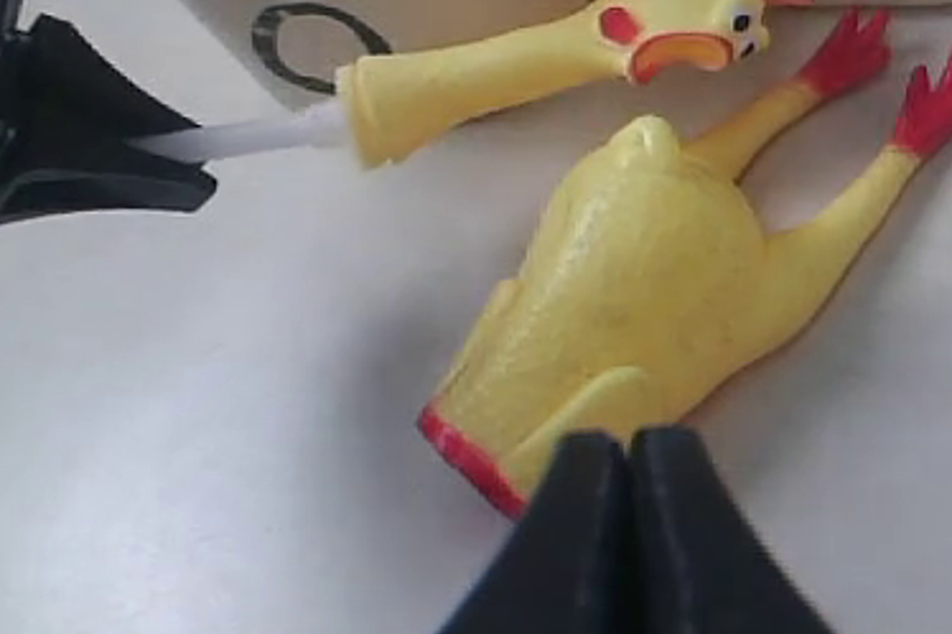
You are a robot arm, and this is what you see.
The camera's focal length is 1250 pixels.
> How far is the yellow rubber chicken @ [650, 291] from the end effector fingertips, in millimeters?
~244 mm
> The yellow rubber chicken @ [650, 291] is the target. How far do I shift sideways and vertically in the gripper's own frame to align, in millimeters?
10 mm to the right / 84 mm down
